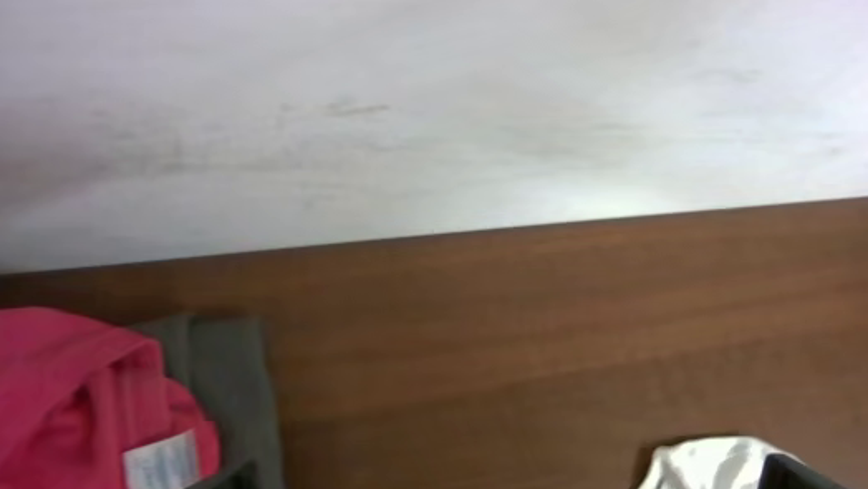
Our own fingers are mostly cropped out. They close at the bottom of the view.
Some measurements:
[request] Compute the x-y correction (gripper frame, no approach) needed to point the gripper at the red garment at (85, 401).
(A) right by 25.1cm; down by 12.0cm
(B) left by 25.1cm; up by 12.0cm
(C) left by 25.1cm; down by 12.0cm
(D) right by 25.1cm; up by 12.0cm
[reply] C
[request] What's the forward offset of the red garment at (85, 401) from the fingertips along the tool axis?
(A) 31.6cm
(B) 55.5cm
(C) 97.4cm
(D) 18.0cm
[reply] D
